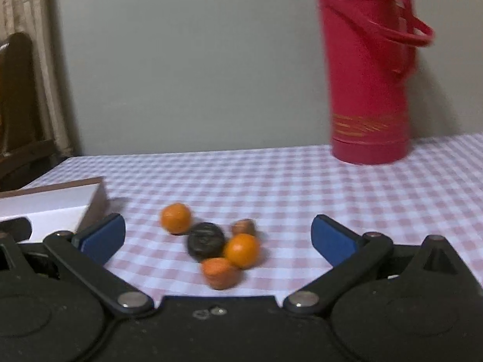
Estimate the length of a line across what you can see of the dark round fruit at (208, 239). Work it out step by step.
Actual size ~ 4.0 cm
Opposite edges: (185, 246), (225, 235)
Size in pixels = sqrt((225 - 185)**2 + (246 - 235)**2) = 41 px
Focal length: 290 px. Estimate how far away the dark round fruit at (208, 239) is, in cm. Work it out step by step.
Distance from the camera = focal length * actual size / size in pixels = 290 * 4.0 / 41 = 28.3 cm
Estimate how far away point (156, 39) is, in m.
0.632
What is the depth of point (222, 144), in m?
0.656
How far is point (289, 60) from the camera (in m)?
0.556
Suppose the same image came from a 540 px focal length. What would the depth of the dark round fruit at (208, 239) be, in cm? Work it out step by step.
Distance from the camera = focal length * actual size / size in pixels = 540 * 4.0 / 41 = 52.7 cm
